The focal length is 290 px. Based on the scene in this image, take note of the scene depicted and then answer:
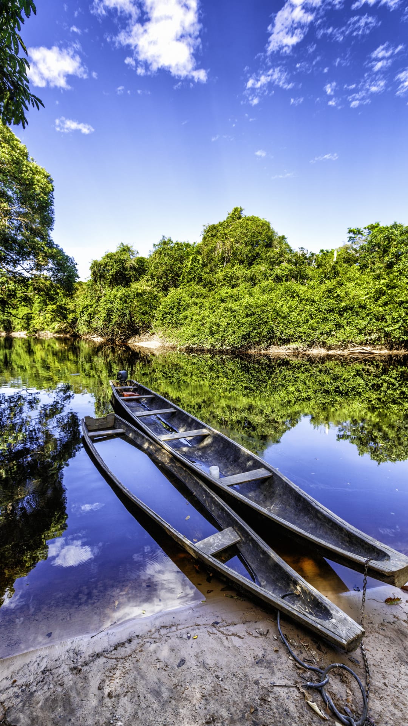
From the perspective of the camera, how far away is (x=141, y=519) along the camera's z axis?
156 inches

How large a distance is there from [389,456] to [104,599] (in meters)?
5.56

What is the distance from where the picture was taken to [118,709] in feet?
5.82

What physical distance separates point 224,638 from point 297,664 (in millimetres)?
539

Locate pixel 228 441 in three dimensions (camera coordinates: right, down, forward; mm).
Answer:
(433, 1394, 5148)

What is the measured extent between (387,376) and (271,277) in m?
19.3

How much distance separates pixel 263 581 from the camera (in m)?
2.54

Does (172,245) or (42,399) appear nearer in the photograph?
(42,399)

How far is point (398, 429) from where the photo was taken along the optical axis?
7.13 metres

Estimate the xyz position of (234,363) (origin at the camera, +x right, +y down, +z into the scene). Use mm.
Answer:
(1972, 61, 18547)

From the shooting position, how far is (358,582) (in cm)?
282

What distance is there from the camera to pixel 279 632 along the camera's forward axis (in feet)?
7.28

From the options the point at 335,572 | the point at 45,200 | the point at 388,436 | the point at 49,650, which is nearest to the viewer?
the point at 49,650

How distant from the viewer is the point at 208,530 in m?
3.74

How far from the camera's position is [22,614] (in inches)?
98.7

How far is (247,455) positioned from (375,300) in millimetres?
17557

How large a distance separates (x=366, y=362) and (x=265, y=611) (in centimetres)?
1866

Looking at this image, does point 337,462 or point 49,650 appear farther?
point 337,462

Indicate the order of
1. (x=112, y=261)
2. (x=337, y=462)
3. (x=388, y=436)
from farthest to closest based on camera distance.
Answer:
(x=112, y=261) → (x=388, y=436) → (x=337, y=462)

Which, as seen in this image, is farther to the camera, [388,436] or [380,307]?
[380,307]

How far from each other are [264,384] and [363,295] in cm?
1107

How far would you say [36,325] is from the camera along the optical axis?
145 ft

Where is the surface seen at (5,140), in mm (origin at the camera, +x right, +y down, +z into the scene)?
(-9798, -10992, 14289)
